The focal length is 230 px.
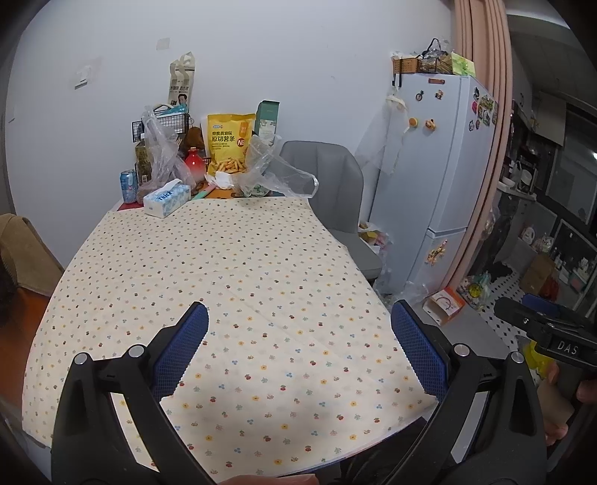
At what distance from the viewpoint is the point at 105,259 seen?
1.263 feet

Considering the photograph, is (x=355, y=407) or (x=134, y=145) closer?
(x=355, y=407)

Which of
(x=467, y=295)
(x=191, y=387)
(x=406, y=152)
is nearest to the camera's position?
(x=191, y=387)

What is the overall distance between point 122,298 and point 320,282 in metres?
0.38

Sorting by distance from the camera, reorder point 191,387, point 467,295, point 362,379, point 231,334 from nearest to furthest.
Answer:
point 191,387
point 362,379
point 231,334
point 467,295

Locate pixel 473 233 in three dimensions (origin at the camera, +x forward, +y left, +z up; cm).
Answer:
(119.6, -115.8, 3.7)

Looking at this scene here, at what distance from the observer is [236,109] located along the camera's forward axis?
3.147 ft

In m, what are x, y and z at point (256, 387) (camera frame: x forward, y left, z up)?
(0.238, 0.051, -0.183)

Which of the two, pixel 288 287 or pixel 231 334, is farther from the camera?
pixel 288 287

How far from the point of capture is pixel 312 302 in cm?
38.0

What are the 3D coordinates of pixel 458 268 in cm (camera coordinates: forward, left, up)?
(133.6, -113.4, -20.4)

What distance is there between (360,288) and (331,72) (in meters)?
1.15

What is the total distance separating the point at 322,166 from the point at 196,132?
0.66 meters

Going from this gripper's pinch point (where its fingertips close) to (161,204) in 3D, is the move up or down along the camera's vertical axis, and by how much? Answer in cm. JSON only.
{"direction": "up", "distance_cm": 13.1}

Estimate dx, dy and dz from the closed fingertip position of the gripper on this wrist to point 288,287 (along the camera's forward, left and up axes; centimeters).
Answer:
(27.7, 1.6, -5.1)

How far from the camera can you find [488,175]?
1006 millimetres

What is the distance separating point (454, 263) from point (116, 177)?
2134mm

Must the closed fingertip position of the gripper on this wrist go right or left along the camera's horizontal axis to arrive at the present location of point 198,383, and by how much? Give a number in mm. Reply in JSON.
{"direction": "left", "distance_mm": 125}

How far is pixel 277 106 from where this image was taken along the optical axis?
3.119 feet

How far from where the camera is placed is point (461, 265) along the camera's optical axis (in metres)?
1.31

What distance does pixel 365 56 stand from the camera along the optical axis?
0.97 meters

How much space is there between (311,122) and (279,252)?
2.961 ft

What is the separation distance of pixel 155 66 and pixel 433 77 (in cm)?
139.3

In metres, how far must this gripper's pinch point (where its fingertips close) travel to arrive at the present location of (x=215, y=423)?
0.21

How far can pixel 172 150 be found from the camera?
67.5 centimetres

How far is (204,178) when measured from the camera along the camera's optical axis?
0.84 m
